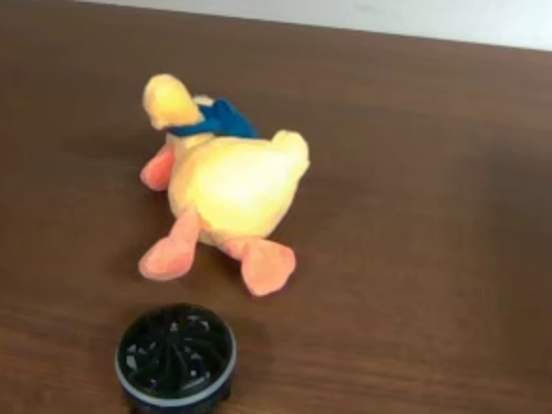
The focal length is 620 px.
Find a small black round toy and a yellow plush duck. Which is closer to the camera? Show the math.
Small black round toy: at (176, 356), depth ≈ 25.9 cm
Yellow plush duck: at (225, 172), depth ≈ 32.3 cm
Depths: 25.9 < 32.3
Closer: small black round toy
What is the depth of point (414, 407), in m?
0.271
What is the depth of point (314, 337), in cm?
30.2
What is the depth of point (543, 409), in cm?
27.2
